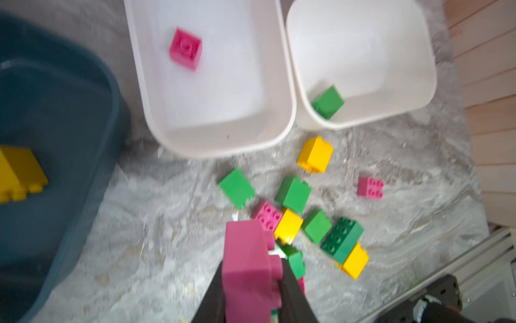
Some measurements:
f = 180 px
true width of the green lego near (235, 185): 1.2 inches
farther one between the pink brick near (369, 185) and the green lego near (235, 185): the pink brick
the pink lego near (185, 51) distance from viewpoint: 8.8 inches
